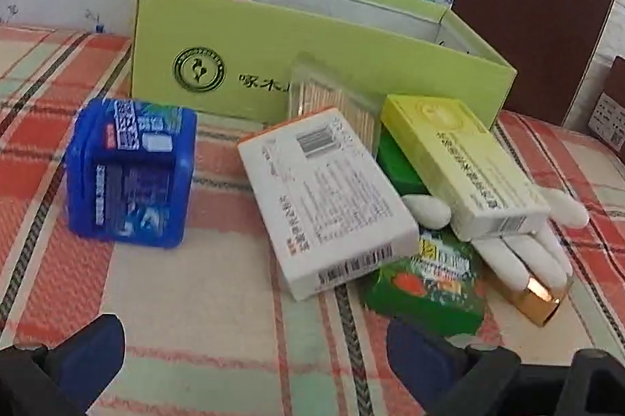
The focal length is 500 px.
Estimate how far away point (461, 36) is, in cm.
41.4
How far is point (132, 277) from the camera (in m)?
0.23
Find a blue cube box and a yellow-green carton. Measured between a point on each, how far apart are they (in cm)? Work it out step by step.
Blue cube box: pixel (130, 174), depth ≈ 21.4 cm
Yellow-green carton: pixel (465, 164), depth ≈ 28.0 cm
Gap across the image ≈ 17.9 cm
Depth gap = 28.0 − 21.4 = 6.6 cm
Straight-line distance = √(gap across the image² + depth gap²) = √(17.9² + 6.6²) = 19.1 cm
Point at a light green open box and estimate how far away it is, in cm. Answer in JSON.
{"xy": [316, 59], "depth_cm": 32.8}
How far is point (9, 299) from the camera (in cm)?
19.7
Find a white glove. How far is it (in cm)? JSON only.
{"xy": [526, 252], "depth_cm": 25.4}
